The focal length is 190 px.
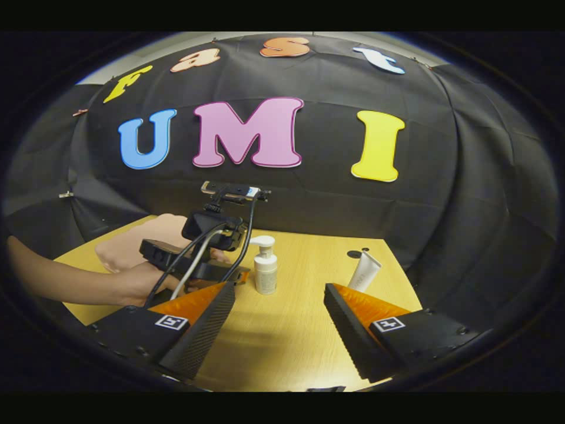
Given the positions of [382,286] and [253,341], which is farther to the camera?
[382,286]

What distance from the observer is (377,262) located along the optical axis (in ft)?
0.961

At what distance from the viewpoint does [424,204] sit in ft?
1.842

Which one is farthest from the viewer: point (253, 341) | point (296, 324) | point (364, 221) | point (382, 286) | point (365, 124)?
point (364, 221)

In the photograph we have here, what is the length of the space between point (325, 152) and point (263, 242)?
379mm

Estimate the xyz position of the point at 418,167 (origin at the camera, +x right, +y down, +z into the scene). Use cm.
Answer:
(48.1, -18.1, 51.7)

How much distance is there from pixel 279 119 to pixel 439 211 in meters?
0.720

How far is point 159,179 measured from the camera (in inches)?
25.12

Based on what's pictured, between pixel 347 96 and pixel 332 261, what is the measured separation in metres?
0.590

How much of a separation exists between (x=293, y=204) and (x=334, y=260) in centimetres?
24.9

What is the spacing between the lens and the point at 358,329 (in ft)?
0.254

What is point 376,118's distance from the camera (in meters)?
0.480

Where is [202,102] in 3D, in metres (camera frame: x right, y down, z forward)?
(-0.279, -0.445, 0.513)

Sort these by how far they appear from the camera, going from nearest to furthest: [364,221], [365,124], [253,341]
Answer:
[253,341]
[365,124]
[364,221]

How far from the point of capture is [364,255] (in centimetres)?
32.0

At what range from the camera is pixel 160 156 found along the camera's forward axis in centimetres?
58.2

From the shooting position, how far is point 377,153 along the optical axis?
1.717 ft

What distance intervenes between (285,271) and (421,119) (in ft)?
2.426

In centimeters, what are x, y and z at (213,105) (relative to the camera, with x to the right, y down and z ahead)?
(-23.4, -41.6, 51.5)

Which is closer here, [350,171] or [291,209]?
[350,171]

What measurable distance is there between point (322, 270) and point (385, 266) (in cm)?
20.2

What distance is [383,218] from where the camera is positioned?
609 mm

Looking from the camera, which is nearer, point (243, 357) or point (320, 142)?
point (243, 357)
